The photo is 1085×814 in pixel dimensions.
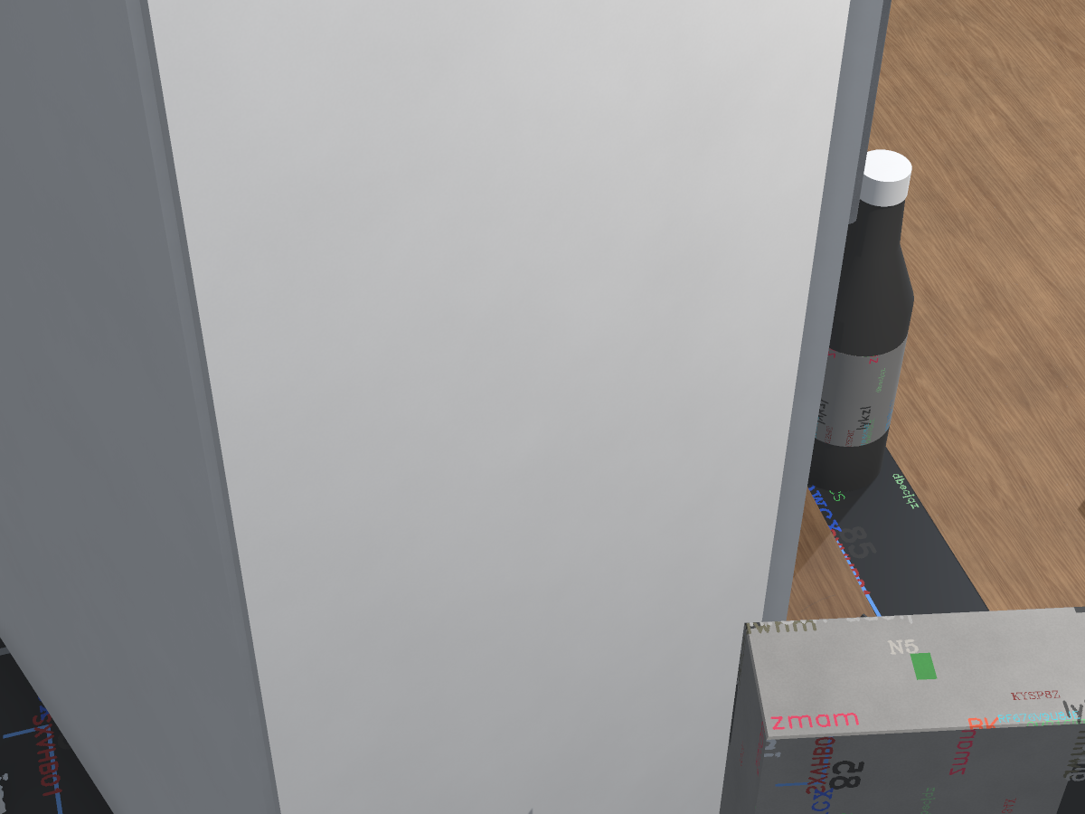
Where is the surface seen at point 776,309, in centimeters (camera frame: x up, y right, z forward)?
(3.5, 8.5, 65.9)

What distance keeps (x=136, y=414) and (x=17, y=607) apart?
41.7 cm

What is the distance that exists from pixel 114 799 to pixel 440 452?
44.9 centimetres

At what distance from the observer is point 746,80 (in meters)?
0.573

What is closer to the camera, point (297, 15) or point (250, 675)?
point (297, 15)

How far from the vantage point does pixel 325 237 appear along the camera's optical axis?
0.502 metres

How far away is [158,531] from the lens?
61.8 centimetres

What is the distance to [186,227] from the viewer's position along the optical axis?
47.0 cm

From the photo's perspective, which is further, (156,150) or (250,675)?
(250,675)

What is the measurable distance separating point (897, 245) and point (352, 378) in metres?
0.563

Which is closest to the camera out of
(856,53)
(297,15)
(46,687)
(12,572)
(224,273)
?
(297,15)

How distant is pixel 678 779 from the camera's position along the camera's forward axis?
33.01 inches

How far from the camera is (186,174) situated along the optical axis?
0.460 m

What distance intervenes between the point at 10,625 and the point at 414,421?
513mm

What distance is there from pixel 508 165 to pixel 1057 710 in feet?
1.014

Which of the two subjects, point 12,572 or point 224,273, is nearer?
point 224,273

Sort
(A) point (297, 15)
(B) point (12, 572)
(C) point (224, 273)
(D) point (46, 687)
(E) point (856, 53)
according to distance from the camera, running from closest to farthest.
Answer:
(A) point (297, 15), (C) point (224, 273), (E) point (856, 53), (B) point (12, 572), (D) point (46, 687)

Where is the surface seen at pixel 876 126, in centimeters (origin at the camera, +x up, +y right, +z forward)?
(38.4, 45.7, 248.2)

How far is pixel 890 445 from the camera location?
203.8 cm

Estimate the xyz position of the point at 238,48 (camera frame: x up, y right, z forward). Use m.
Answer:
(0.088, -0.075, 0.447)

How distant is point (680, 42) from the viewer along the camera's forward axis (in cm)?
54.4

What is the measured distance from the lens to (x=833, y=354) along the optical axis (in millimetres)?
1073

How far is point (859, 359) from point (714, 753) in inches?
12.22
